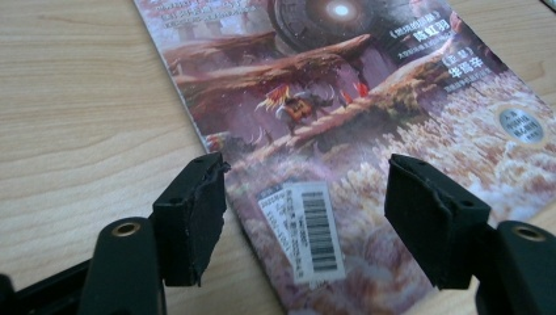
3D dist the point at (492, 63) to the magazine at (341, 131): 5.1 in
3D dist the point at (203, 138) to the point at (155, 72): 2.2 in
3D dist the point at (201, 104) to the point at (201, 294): 3.5 in
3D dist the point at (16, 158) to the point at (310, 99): 5.5 in
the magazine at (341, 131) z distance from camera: 5.9 in
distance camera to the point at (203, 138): 5.3 in
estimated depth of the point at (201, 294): 4.1 in
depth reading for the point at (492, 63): 7.5 in
